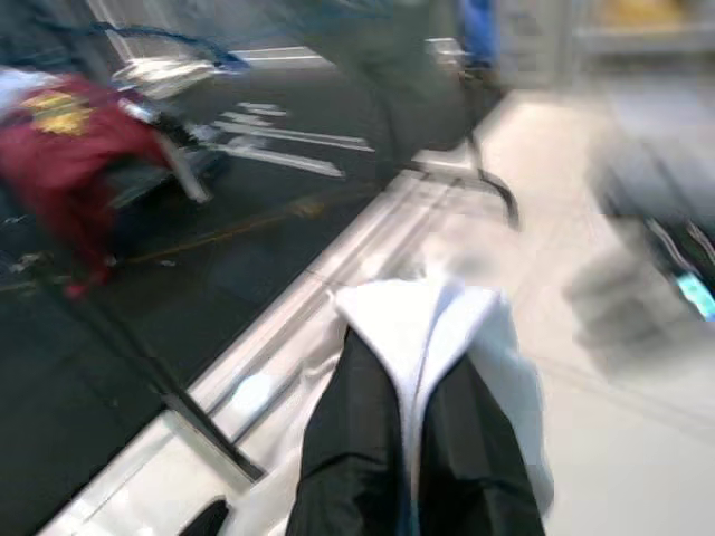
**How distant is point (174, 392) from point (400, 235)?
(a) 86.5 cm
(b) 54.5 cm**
a

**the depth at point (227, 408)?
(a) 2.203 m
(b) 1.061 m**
b

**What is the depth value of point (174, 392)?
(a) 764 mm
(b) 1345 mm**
a

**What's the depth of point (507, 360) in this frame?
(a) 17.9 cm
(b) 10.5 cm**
b

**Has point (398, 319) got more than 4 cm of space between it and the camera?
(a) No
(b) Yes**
b

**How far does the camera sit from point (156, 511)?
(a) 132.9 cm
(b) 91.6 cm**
b

